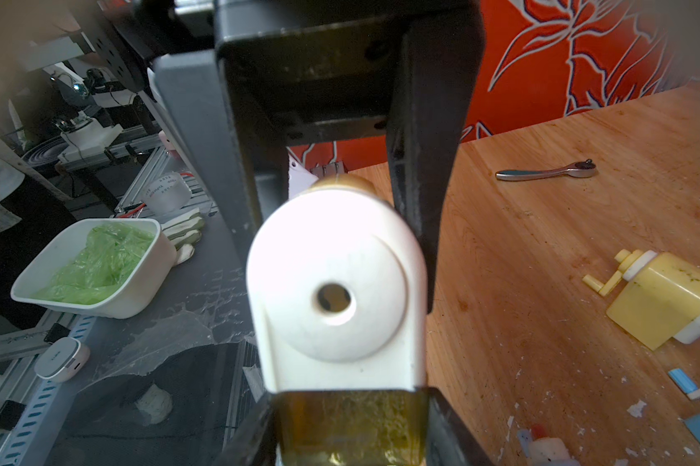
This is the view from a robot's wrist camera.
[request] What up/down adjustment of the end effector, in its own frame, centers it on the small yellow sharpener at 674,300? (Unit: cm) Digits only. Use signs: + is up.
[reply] -7.1
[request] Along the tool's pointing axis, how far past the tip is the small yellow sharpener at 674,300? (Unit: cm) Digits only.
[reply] 15.0
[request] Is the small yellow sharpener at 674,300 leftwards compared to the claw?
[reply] No
